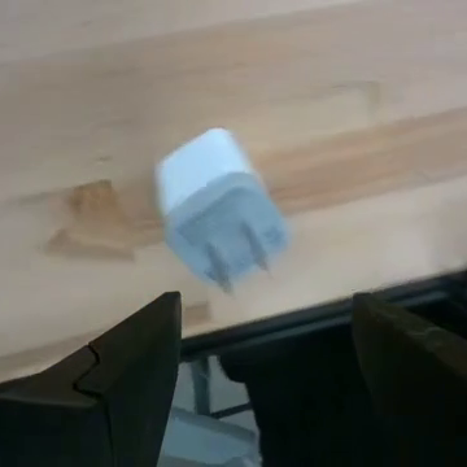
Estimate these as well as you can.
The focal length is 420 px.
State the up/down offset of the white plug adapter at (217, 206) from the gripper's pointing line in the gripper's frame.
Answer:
You need 0.9 in up.
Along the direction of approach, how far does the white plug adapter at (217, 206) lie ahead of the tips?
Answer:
Roughly 0.8 in ahead of the tips.
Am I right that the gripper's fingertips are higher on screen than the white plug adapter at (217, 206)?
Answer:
No.
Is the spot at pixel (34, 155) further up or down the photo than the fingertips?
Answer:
The spot at pixel (34, 155) is further up in the photo.
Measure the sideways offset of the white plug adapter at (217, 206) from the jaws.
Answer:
Best guess: 0.5 in left.
